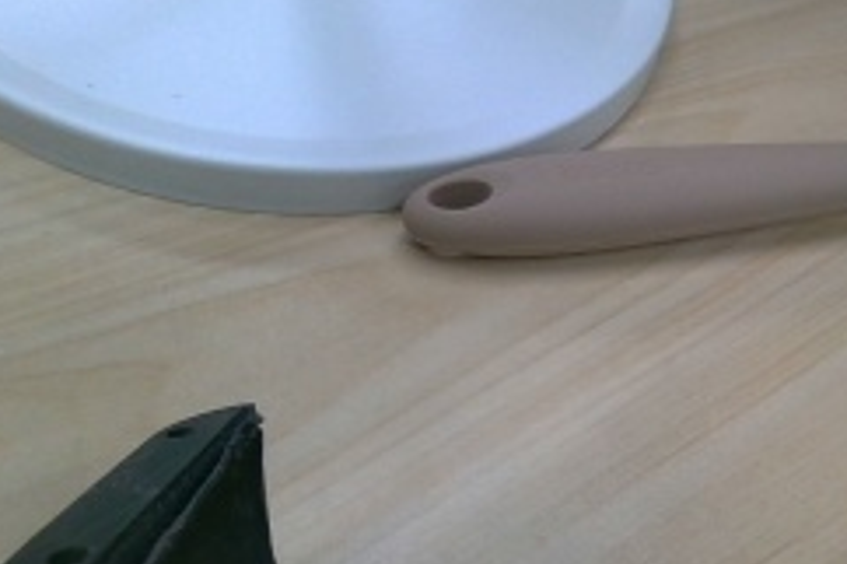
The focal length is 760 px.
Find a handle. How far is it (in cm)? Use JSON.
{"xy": [579, 201], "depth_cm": 16.0}
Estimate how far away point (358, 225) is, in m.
0.165
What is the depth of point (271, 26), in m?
0.180
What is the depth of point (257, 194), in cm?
15.9
